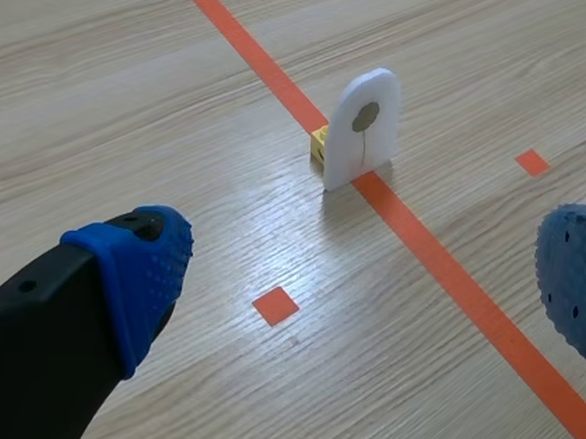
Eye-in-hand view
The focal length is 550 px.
the point at column 330, row 267 depth value (millimeters)	331
nearer of the point at column 258, row 232 and the point at column 431, row 94	point at column 258, row 232
the card at pixel column 361, row 126 observed depth (millimeters)	337
lens-to-point at column 421, row 246 distance (millimeters)	340
nearer to lens (the point at column 487, row 44 / the point at column 127, row 267)	point at column 127, row 267
the point at column 93, row 108 distance from lens (millimeters)	401
